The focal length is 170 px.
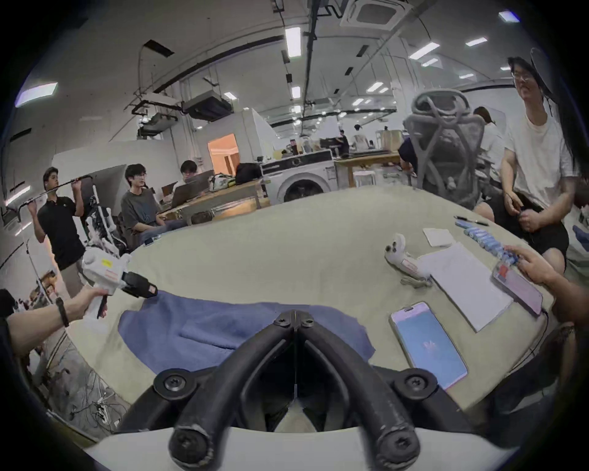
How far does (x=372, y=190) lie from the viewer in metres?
0.94

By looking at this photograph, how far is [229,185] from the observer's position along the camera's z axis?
1385 mm

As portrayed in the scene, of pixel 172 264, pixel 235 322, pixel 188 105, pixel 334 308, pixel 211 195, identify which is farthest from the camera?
pixel 188 105

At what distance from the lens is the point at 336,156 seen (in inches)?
51.91

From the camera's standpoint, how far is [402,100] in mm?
4052

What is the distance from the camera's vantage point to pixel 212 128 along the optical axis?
5095 millimetres

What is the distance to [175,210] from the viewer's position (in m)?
1.24

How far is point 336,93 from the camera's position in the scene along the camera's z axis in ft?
19.89

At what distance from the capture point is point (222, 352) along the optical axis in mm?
234

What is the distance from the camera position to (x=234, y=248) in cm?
62.1

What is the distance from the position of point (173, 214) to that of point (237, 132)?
5.38 meters

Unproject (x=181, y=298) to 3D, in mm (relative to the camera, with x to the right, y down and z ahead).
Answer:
(-304, 168, 387)

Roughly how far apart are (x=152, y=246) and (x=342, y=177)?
5.082 ft

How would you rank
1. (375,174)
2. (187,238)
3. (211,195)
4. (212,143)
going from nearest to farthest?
1. (187,238)
2. (211,195)
3. (375,174)
4. (212,143)

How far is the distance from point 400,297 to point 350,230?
1.012ft

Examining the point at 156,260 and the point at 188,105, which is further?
the point at 188,105

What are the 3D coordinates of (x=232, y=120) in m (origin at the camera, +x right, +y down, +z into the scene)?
(-2.201, -4.087, 5.072)

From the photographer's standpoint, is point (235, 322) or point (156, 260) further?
point (156, 260)

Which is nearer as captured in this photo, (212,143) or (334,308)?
(334,308)

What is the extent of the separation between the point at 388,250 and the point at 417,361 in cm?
25.2

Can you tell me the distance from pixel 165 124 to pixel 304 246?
6552 millimetres

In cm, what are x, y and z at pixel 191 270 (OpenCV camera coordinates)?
(-35.5, 11.9, 53.1)

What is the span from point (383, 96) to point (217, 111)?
6868 millimetres
